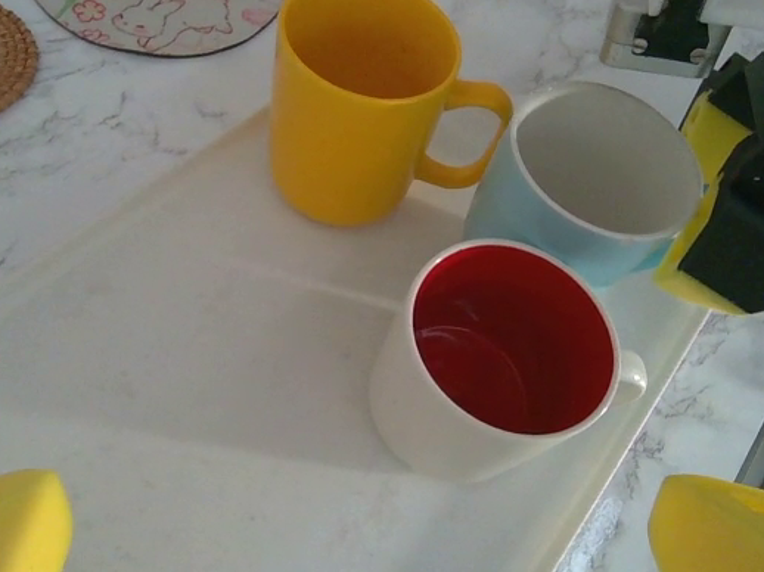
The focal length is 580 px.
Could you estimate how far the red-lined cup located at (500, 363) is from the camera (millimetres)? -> ~286 mm
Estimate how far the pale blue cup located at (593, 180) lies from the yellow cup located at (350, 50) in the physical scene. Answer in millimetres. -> ~138 mm
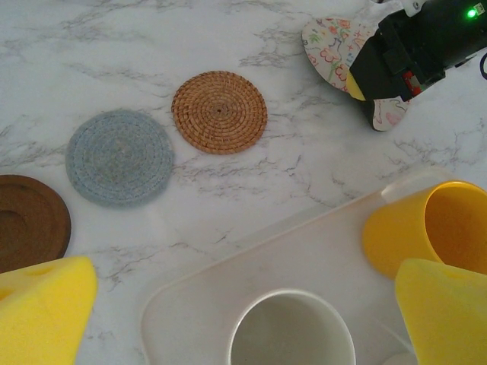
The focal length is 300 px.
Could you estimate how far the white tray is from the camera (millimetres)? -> ~304 mm
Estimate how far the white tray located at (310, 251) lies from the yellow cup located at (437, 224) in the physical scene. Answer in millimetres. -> ~130 mm
